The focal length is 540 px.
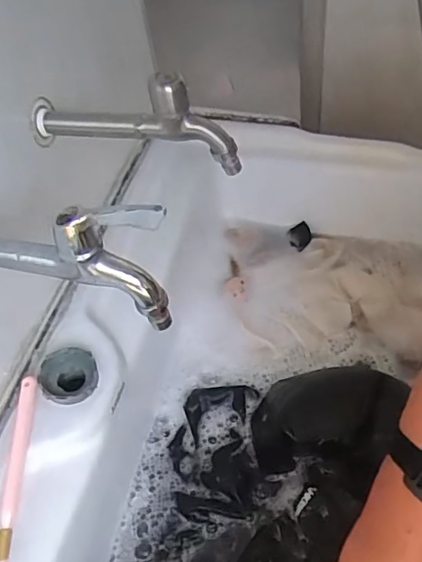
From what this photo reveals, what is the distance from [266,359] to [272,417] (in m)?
0.096

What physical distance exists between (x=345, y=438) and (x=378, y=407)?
44 mm

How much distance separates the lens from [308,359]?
0.624 meters

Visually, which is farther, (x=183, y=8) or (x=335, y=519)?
(x=183, y=8)

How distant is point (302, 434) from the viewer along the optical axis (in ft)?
1.722

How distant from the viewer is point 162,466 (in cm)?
55.7

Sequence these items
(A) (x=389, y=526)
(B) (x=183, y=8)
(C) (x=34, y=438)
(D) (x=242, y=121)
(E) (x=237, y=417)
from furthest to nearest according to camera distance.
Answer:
(B) (x=183, y=8)
(D) (x=242, y=121)
(E) (x=237, y=417)
(C) (x=34, y=438)
(A) (x=389, y=526)

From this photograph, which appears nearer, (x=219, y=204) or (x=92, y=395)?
(x=92, y=395)

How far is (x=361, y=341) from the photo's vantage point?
0.637 m

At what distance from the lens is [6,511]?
17.03 inches

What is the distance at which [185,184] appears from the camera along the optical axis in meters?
0.712

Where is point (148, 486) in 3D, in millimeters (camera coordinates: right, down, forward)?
(-63, 215, 548)

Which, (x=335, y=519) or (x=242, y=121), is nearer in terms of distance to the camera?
(x=335, y=519)

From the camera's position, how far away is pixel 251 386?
608 mm

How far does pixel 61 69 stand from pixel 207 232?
58.0cm

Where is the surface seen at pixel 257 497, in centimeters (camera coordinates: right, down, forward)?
(5.0, 22.6, 53.7)

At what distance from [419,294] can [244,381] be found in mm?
256

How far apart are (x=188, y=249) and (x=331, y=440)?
0.332 metres

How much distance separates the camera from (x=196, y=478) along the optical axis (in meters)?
0.554

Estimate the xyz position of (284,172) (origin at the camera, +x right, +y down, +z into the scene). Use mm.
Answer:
(99, -138, 717)

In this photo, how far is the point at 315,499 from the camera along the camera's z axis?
508 millimetres

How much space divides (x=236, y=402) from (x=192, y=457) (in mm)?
77

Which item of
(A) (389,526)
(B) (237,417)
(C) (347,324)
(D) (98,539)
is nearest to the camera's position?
(A) (389,526)
